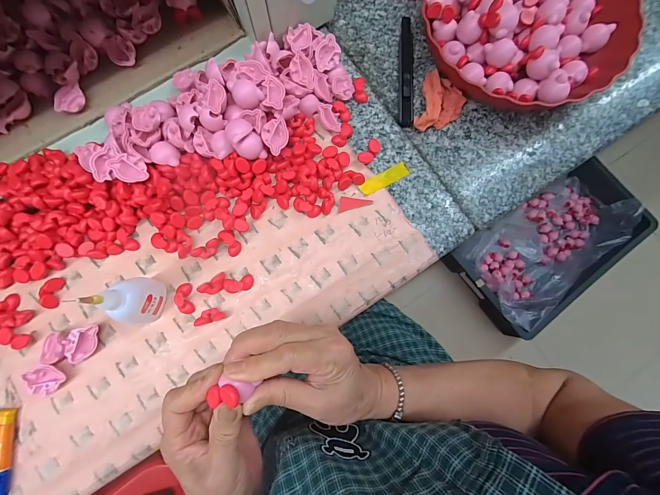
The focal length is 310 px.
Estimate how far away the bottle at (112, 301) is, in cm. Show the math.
Edge pixels: (63, 300), (166, 300)
Real span ≈ 9.4 cm
Span in the image = 166 - 63 = 103 px
Depth = focal length · real span / span in the image = 310 · 9.4 / 103 = 28.3 cm
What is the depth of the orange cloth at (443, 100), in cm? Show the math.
Edge pixels: (436, 69), (421, 131)
Real span ≈ 7.7 cm
Span in the image = √((436 - 421)² + (131 - 69)²) = 64 px
Depth = focal length · real span / span in the image = 310 · 7.7 / 64 = 37.3 cm
